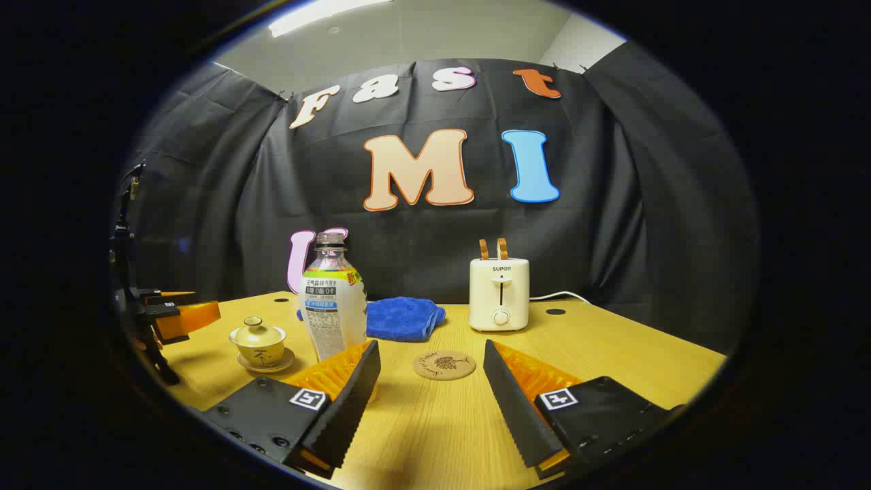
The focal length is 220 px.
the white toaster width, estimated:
12.3 cm
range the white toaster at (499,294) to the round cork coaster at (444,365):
19.5 cm
